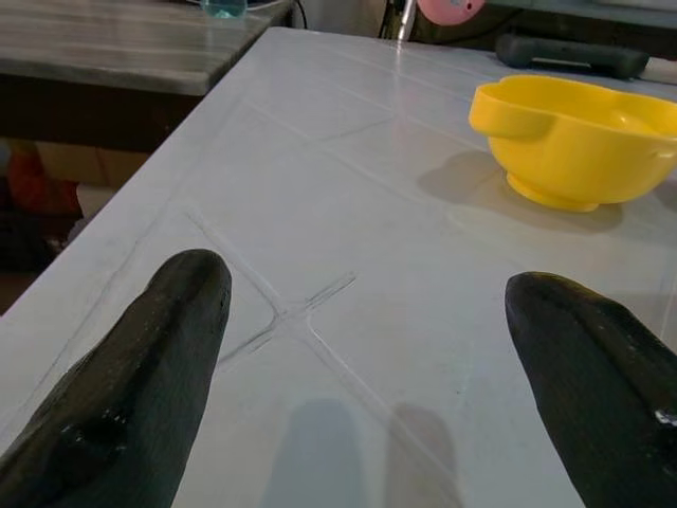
What's the spatial distance between the spot at pixel [534, 68] and the spot at pixel [261, 152]? Report lengths in inches. Just the number.
Answer:
19.7
What's the depth of the spot at pixel [534, 68] in this frame? Report lengths in inches. Just the number.
Answer:
23.7
Judging from the image, how far is the spot at pixel [42, 316] from the spot at pixel [89, 283]? Report lengths in inches. Just the number.
Answer:
0.8
Give me the depth of the spot at pixel [89, 283]. Report lengths in inches. Just the number.
Answer:
6.4
Tell me the distance between the camera and the spot at pixel [464, 327]. Report lengths in inches. Just the number.
Answer:
6.6
Tell me how far it is between the spot at pixel [579, 419] and the spot at pixel [41, 374]. Report lengths in inches. Just the number.
Answer:
5.7
How far is the spot at pixel [261, 152] from where the picture was taken? Report lengths in inches. Just the number.
Answer:
11.0
Give the depth of the spot at pixel [42, 316] relative to the camera. Report lengths in inches. Just the number.
Answer:
5.8
